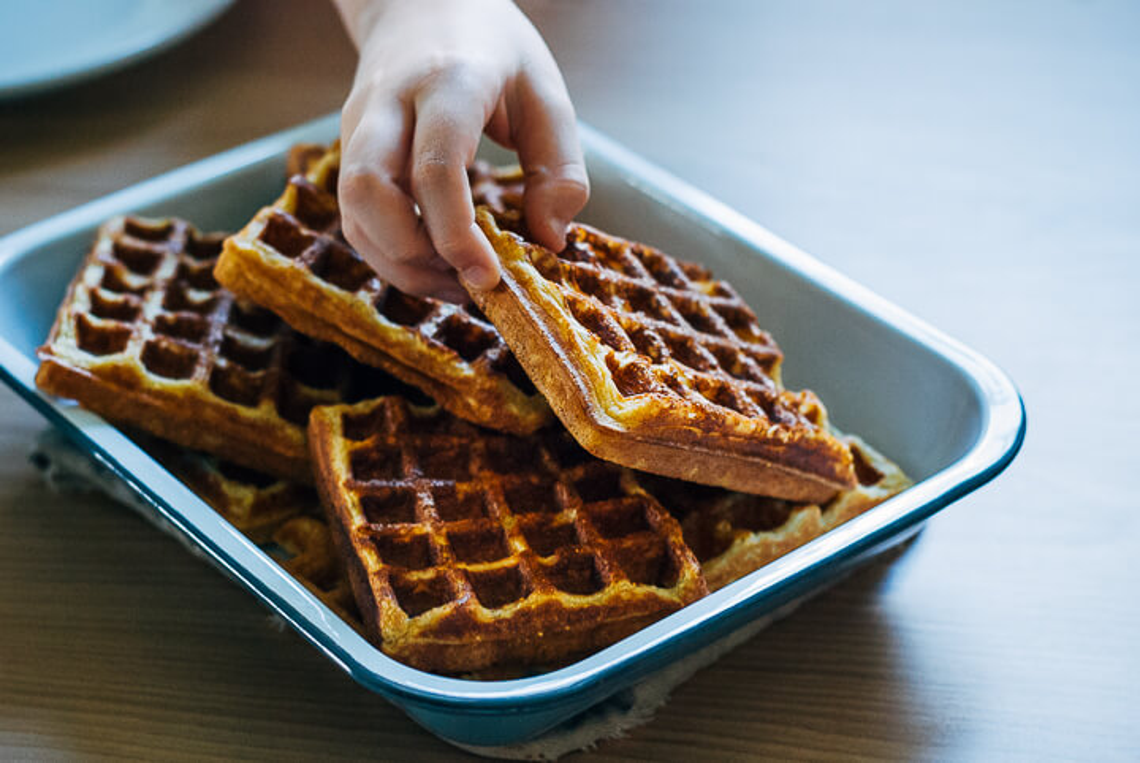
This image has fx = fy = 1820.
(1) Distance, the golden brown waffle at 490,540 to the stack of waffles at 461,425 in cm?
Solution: 4.1cm
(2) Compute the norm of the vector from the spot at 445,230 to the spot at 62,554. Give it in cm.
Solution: 15.3cm
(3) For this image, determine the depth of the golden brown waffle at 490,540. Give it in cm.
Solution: 48.5cm
